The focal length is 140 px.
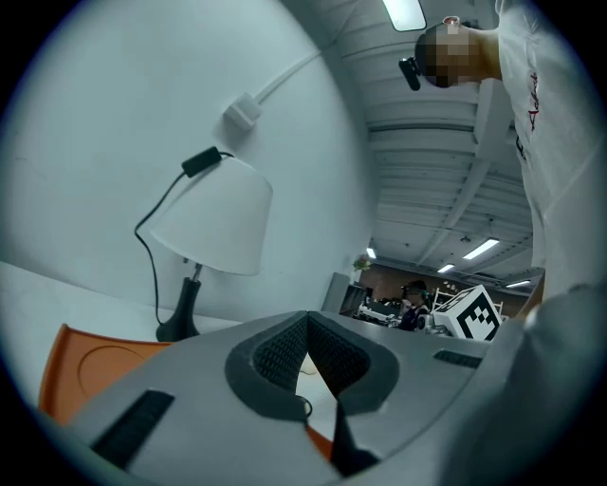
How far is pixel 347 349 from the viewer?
0.063 m

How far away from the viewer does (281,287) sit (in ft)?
2.031

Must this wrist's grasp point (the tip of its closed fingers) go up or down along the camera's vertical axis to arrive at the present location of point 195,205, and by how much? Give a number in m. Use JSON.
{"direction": "up", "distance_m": 0.101}

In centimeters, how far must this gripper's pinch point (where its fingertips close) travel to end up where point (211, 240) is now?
15.5

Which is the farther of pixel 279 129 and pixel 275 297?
pixel 275 297

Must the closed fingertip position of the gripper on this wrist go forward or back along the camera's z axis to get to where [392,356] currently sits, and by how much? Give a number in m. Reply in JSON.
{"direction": "back", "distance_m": 0.065}

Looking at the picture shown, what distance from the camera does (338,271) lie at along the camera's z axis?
1.143m

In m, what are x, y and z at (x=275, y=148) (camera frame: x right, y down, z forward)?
(-0.107, -0.329, 0.455)

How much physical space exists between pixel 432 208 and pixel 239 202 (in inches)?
115.43

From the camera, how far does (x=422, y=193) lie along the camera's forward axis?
5.925 feet

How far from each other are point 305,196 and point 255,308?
0.530 metres

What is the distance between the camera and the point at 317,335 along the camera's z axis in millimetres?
90

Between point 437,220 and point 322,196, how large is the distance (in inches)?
110.26

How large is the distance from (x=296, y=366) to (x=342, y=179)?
1011mm

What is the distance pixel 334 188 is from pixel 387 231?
312.7cm

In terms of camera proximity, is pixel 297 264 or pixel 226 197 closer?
pixel 226 197

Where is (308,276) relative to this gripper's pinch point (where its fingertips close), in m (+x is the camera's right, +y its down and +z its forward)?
(0.010, 0.150, 0.683)

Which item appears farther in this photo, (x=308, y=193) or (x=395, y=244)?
(x=395, y=244)

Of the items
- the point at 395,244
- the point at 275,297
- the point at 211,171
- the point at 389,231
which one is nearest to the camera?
the point at 211,171

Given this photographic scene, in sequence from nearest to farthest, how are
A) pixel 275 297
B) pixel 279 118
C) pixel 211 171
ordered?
pixel 211 171 < pixel 279 118 < pixel 275 297

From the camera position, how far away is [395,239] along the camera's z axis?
3614 millimetres

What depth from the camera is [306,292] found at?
2.654 ft

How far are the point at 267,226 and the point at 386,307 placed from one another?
12.265ft

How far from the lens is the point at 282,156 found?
1.594ft

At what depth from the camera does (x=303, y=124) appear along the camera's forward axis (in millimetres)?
529

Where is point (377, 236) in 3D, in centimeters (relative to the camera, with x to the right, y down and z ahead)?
(207.0, -11.2, 391.0)

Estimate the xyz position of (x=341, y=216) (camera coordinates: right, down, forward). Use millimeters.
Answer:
(260, -171, 1002)
